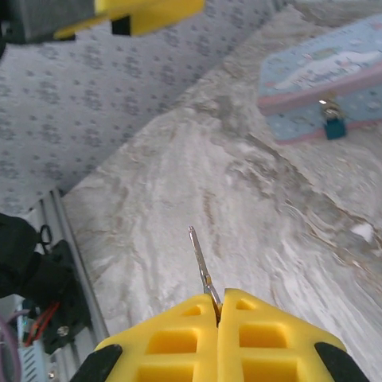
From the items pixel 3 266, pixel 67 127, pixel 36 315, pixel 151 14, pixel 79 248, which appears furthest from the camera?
pixel 67 127

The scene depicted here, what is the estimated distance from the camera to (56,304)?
45.2 centimetres

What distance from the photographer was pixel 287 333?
0.067 m

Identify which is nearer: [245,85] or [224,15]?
[245,85]

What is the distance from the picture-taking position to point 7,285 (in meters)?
0.396

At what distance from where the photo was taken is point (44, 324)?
1.426 feet

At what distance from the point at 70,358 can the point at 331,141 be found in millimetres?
435

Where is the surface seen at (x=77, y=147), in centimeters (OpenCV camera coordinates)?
(-24.9, -9.6, 70.4)

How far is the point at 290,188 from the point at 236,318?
0.333 meters

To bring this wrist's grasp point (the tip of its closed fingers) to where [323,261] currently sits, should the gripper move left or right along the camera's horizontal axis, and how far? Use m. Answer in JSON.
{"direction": "right", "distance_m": 0.127}

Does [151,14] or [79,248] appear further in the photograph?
[79,248]

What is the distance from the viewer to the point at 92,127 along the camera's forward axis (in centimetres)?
70.2

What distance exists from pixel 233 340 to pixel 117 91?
2.298ft

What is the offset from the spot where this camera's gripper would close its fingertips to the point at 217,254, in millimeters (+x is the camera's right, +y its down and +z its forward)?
(25, 43, 288)

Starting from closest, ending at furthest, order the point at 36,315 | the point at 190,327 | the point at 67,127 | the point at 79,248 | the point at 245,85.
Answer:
1. the point at 190,327
2. the point at 36,315
3. the point at 79,248
4. the point at 245,85
5. the point at 67,127

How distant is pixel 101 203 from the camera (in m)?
0.590

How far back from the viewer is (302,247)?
12.91 inches

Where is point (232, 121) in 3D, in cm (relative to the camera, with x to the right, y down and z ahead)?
(7.2, -12.2, 54.0)

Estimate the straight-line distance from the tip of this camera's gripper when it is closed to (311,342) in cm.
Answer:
3.6

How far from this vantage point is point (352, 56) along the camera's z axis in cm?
36.2

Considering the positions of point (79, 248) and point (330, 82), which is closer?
point (330, 82)

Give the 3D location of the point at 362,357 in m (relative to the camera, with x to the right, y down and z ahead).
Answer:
(0.139, 0.136, 0.241)

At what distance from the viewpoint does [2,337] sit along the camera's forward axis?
1.580ft

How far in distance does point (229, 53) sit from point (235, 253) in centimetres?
53.2

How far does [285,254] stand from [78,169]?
54.5cm

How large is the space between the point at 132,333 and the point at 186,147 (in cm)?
50.4

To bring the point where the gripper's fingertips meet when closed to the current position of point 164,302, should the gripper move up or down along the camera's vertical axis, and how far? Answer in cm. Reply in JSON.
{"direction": "down", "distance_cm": 9.9}
